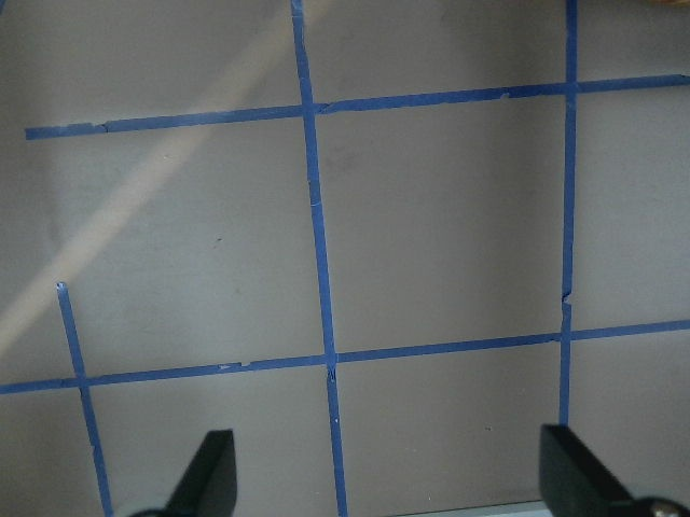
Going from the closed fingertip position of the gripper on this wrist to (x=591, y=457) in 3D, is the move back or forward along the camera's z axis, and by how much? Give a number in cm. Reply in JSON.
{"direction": "back", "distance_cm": 3.6}

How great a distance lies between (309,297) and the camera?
0.485 metres

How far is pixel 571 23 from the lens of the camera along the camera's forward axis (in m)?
0.437

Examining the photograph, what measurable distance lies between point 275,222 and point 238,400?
0.612ft

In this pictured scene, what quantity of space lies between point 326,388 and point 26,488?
1.096ft

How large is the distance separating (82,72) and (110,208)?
118mm

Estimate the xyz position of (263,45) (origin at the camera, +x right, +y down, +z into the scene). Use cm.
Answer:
(-7.2, -18.3, 43.0)

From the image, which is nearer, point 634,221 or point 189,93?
point 189,93

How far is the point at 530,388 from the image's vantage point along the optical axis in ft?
1.700

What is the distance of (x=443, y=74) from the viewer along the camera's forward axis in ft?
1.451

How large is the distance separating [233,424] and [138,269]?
18.4 centimetres

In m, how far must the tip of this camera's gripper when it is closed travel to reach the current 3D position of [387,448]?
0.395

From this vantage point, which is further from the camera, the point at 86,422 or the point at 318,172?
the point at 86,422

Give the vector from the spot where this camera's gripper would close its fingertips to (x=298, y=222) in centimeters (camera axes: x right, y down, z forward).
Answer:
(-5.8, -9.1, 30.7)

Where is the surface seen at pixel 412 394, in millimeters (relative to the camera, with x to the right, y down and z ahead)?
(67, 140, 514)

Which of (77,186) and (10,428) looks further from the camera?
(10,428)

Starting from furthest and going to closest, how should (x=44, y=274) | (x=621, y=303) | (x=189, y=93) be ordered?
(x=621, y=303) > (x=44, y=274) > (x=189, y=93)

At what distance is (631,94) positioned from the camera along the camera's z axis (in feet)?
1.488

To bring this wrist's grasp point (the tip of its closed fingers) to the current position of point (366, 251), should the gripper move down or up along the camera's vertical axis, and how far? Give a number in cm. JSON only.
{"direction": "up", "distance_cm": 6.4}

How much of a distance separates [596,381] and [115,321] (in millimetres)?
488

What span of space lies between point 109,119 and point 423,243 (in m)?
0.303

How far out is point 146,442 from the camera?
51.4cm

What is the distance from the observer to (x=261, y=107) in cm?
44.2

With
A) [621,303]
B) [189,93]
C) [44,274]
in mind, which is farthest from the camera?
[621,303]

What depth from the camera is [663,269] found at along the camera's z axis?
0.495 m

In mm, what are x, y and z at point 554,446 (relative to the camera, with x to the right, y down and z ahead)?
(56, 50, 134)

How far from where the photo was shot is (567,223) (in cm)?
47.9
